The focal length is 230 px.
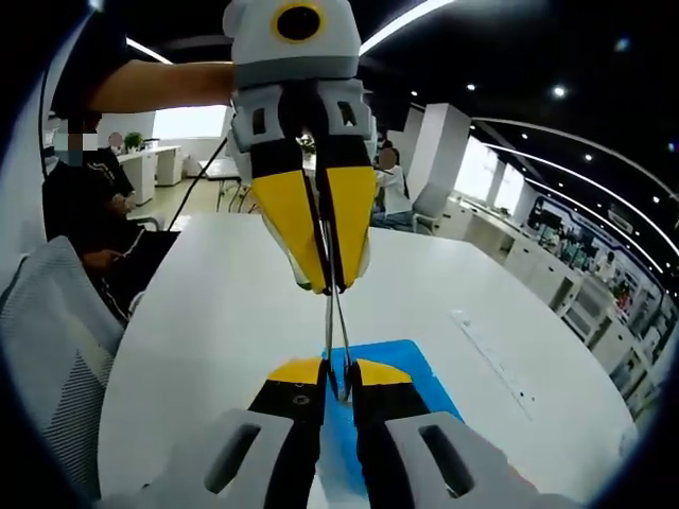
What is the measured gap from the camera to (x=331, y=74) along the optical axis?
0.339ft

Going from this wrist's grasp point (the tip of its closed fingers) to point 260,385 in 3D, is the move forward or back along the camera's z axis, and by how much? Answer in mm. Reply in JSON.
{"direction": "forward", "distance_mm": 85}

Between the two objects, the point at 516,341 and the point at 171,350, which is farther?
the point at 516,341

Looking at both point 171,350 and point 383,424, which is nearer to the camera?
point 383,424

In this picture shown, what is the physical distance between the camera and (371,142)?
0.318ft

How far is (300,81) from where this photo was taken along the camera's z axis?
104mm

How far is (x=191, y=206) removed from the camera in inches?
94.35

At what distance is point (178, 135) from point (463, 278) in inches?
191.80

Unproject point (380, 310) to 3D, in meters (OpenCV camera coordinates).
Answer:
(0.069, 0.090, 0.389)

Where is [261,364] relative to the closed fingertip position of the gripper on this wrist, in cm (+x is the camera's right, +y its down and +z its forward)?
(-10.0, 6.4, 11.1)

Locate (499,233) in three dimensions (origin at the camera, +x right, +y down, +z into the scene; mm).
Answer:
(2399, -391, 2798)

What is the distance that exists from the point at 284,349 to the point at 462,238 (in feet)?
10.154

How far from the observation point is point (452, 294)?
499 millimetres

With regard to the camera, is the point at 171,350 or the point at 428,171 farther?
the point at 428,171

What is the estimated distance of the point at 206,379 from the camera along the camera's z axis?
19.2 cm

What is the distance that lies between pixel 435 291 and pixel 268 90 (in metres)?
0.507

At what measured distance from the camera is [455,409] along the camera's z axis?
174mm

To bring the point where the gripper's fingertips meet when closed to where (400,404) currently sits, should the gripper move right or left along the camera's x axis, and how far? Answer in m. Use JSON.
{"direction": "right", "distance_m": 0.017}

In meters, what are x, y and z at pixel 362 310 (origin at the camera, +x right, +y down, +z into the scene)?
(0.035, 0.087, 0.377)

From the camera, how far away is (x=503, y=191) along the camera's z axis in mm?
4735

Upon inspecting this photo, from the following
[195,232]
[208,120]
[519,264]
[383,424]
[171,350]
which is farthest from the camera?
[208,120]

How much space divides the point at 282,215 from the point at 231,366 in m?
0.227

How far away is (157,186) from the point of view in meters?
2.863

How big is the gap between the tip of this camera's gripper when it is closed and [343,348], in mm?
109

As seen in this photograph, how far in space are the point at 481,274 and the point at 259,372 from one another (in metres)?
0.741

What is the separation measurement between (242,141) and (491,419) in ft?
1.321

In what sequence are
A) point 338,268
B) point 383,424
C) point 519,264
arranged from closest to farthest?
point 383,424, point 338,268, point 519,264
